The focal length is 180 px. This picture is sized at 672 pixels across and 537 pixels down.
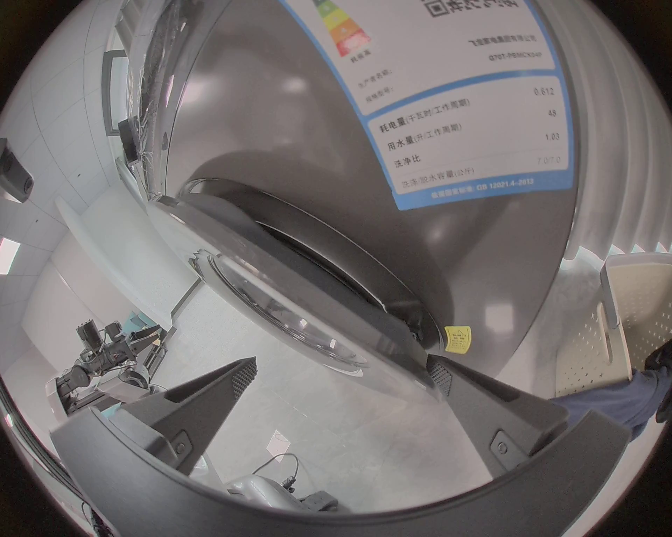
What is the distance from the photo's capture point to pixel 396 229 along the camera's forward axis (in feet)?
0.26

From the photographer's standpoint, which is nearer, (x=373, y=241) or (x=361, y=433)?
(x=373, y=241)

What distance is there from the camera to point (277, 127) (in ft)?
0.21

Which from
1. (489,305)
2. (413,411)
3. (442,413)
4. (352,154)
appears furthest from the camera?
(413,411)

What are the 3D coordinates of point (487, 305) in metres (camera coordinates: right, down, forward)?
(0.086, 0.022, 0.085)

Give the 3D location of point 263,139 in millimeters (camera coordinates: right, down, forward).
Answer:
(-34, -60, 70)

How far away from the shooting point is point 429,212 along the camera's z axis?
6.5 centimetres

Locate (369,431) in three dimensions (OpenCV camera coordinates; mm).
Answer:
(105, 511, 446)

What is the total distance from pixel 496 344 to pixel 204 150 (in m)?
0.25

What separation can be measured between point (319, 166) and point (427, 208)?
0.155ft

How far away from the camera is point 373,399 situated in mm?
521

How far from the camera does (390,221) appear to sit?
0.08 m

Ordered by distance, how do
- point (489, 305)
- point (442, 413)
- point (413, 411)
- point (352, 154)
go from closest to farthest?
point (352, 154), point (489, 305), point (442, 413), point (413, 411)

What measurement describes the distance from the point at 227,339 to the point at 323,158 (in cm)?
146.7

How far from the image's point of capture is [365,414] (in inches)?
19.42

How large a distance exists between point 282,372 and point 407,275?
2.957 feet

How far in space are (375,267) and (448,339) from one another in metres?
0.10

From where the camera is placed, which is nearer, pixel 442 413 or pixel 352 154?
pixel 352 154

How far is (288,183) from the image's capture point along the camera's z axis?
87 millimetres

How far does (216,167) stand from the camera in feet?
0.33

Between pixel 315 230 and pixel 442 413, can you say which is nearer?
pixel 315 230

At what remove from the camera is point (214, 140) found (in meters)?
0.08
